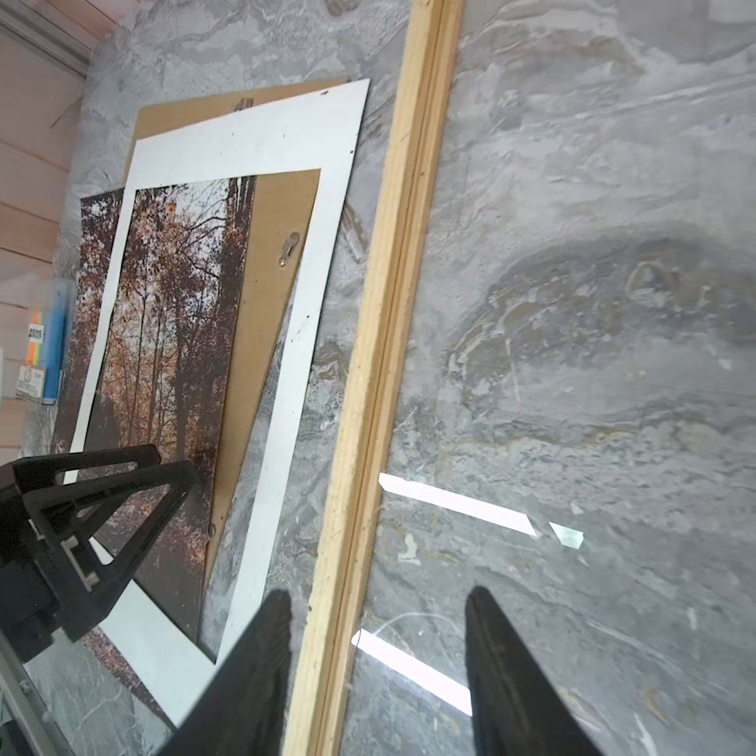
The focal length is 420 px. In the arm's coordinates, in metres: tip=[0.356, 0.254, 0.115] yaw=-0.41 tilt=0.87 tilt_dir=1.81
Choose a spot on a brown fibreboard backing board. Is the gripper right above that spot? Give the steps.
Brown fibreboard backing board: pixel (268, 279)
Spot straight below the gripper: (513, 539)
Offset right in the picture ≈ -0.153 m
Offset up in the picture ≈ 0.143 m
Picture right, in the arm's axes = (cos(yaw), sin(yaw)) = (cos(-0.41), sin(-0.41)) = (0.917, -0.399)
Picture up, in the arm's axes = (-sin(yaw), cos(yaw)) = (0.399, 0.917)
Move = offset right × picture right + offset up × picture up = -0.153 × (0.917, -0.399) + 0.143 × (0.399, 0.917) = (-0.083, 0.192) m
Goal = tip + move = (0.356, 0.254) + (-0.083, 0.192) = (0.273, 0.446) m
Distance to move = √((-0.083)² + 0.192²) = 0.209 m
Lined up (within 0.02 m)? 0.209 ≥ 0.02, so no
